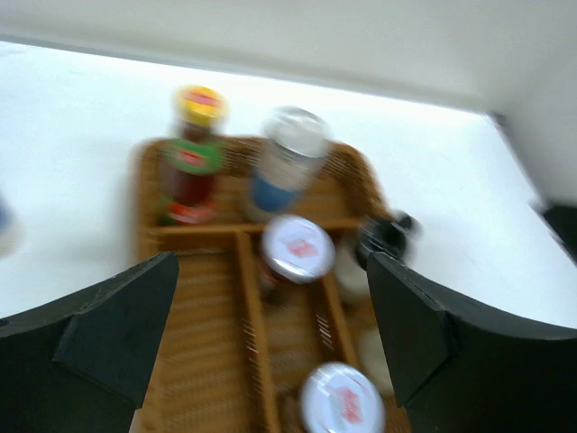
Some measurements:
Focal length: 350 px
To fit around the cylinder at pixel (287,162), the fingers should spread 64 mm.
Straight-line distance, the sauce bottle at pixel (194,149) to the cylinder at pixel (287,162): 90 mm.
Between the cylinder at pixel (287,162) and the sauce bottle at pixel (194,149), the one that comes first in depth is the sauce bottle.
